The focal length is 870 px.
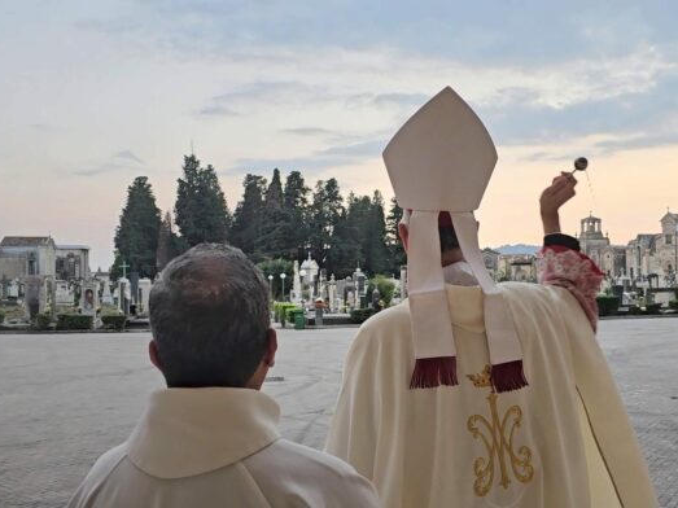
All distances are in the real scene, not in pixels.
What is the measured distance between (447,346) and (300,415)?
865 cm

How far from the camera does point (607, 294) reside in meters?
42.7

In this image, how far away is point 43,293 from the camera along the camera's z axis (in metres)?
39.6

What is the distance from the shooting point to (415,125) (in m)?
2.78

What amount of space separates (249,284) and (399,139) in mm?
1360

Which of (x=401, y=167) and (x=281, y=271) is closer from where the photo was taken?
(x=401, y=167)

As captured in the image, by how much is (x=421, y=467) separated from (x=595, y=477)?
2.43 feet

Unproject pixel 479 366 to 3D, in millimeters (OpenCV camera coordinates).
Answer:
(436, 349, 2692)

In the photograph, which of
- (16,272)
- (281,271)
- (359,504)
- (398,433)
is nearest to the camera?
(359,504)

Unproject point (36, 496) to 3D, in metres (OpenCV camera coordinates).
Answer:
(-2.44, 1.96, 7.13)

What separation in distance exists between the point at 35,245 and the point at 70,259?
3221mm

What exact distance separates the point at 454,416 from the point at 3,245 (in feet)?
267

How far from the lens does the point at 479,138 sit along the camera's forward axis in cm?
282

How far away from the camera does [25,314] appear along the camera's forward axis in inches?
1587

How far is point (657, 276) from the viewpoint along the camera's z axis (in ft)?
201

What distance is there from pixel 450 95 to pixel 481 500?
4.15ft

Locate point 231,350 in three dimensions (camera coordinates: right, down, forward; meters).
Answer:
(-0.18, 0.17, 1.50)

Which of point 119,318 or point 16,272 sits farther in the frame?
point 16,272

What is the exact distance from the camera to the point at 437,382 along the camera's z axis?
2.63m

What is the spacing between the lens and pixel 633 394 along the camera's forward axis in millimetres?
12659

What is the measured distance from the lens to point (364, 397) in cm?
269

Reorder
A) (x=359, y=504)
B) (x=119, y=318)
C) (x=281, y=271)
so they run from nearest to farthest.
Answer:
(x=359, y=504) → (x=119, y=318) → (x=281, y=271)

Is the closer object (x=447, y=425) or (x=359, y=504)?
(x=359, y=504)
